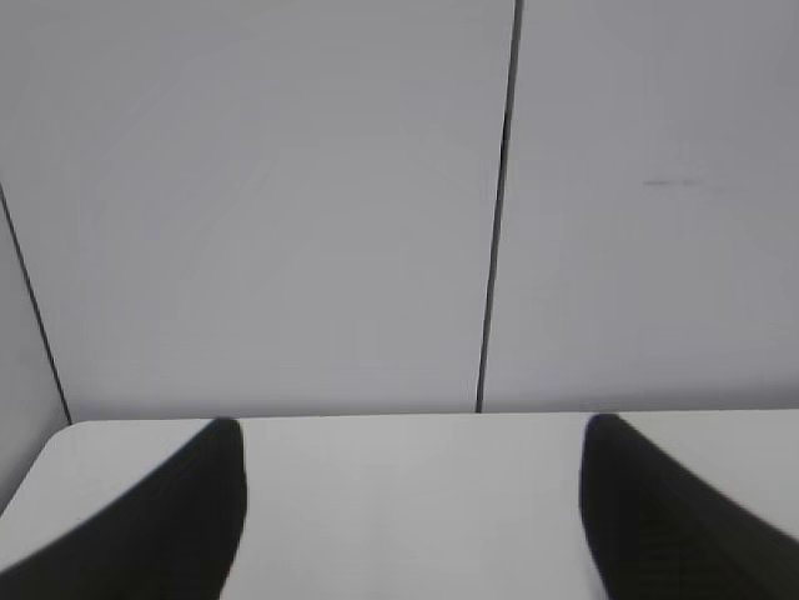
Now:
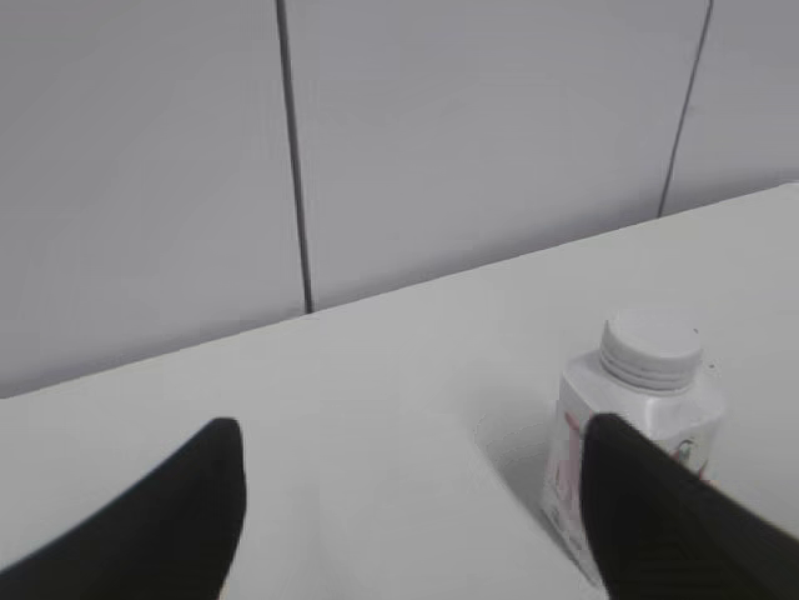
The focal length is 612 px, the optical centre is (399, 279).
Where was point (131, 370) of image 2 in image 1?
[353, 424]
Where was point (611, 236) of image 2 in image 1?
[787, 420]
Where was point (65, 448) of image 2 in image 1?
[303, 470]
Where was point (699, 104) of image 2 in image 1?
out of view
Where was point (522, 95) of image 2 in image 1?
[722, 274]
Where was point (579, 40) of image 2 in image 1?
[791, 237]
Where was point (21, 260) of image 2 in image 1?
[305, 331]
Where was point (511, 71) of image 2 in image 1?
[713, 254]
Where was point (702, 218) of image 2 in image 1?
out of view
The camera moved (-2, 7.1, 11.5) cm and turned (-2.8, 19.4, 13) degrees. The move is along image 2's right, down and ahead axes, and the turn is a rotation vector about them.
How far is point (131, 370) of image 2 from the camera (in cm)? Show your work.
In image 1: (353, 424)
Lens distortion: small
With the camera's turn undone = (353, 424) rotated by (2.8, -19.4, -13) degrees = (169, 434)
Disparity in y = 434 - 370 = 64 px
Pixels from centre = 434 - 279 = 155 px
Depth = (focal length * move down - pixels from centre * move ahead) / disparity = (612 * 7.1 - 155 * 11.5) / 64 = (4345.2 - 1782.5) / 64 = 2562.7 / 64 = 40.0 cm
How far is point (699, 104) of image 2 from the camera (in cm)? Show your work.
In image 1: out of view, so can't triangulate
Estimated depth ≈ 56.3 cm
